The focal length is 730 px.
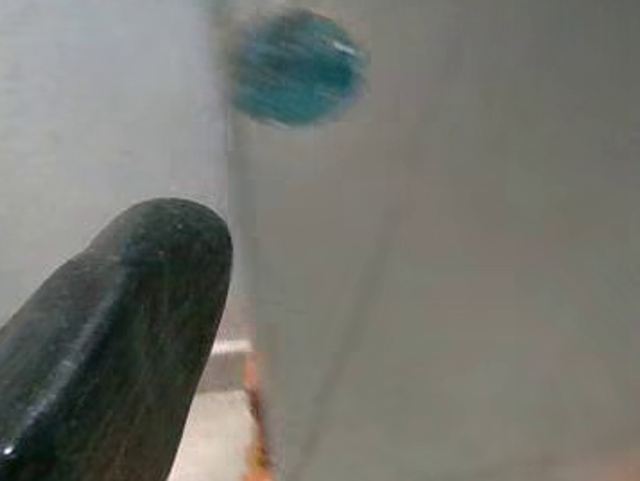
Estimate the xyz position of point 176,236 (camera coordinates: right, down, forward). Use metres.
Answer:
(-0.017, -0.001, 0.088)

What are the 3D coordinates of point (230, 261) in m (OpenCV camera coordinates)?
(-0.012, 0.003, 0.105)

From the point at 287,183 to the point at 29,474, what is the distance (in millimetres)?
395

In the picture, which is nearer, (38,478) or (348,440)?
(38,478)

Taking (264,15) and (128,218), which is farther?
(264,15)

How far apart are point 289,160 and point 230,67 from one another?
0.07 meters

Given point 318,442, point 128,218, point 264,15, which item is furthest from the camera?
point 318,442

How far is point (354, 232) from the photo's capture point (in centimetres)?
47.8

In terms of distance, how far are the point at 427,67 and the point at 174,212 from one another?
1.144 feet

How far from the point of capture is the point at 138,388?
77mm

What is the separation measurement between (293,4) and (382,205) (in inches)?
5.62

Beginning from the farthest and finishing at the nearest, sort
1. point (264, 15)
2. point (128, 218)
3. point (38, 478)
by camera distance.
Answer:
point (264, 15) > point (128, 218) > point (38, 478)

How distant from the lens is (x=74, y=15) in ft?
2.83

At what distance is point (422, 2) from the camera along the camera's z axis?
1.293 feet

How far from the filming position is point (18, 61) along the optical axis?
89.0cm

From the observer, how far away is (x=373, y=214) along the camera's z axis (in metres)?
0.47

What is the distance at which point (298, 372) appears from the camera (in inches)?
21.61

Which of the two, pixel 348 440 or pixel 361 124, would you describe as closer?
pixel 361 124

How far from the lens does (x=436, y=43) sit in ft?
1.34

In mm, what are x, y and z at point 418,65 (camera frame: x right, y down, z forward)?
(58, -102, 415)

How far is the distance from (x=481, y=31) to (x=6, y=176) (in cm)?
74.5

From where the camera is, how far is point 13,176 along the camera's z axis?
3.173ft
